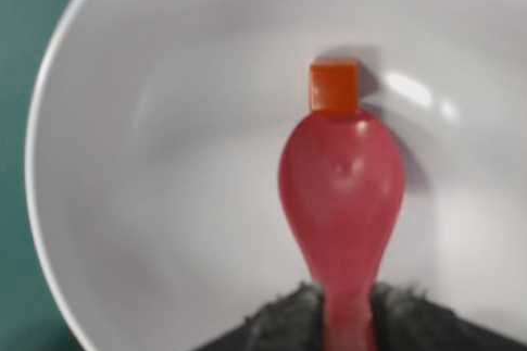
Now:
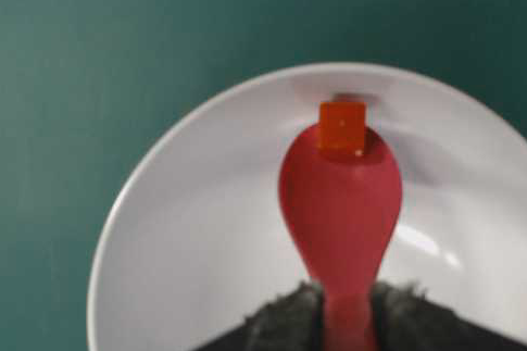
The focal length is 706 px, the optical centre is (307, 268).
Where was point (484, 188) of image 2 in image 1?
[487, 35]
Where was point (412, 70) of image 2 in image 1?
out of view
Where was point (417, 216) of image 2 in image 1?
[409, 73]
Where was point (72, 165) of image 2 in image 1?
[16, 13]
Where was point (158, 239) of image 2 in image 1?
[111, 89]
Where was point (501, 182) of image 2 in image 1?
[508, 25]
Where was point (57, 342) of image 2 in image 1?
[5, 216]
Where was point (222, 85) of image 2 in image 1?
out of view
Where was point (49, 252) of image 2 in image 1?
out of view
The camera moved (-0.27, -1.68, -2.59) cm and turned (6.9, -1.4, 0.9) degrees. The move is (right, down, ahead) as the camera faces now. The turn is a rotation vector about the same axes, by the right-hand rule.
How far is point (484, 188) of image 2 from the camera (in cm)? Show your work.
In image 1: (487, 35)
Lens distortion: small
Without the rotation = (487, 35) rotated by (-6.9, 1.4, -0.9) degrees = (497, 122)
Shift in y = 122 - 188 = -66 px
Pixels from centre = 122 - 268 = -146 px
Depth = (focal length * move down - pixels from centre * move ahead) / shift = (706 * (-1.68) - (-146) * (-2.59)) / (-66) = (-1186.08 - 378.14) / (-66) = -1564.22 / (-66) = 23.7 cm
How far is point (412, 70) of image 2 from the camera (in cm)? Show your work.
In image 1: out of view, so can't triangulate
Depth: about 27.8 cm
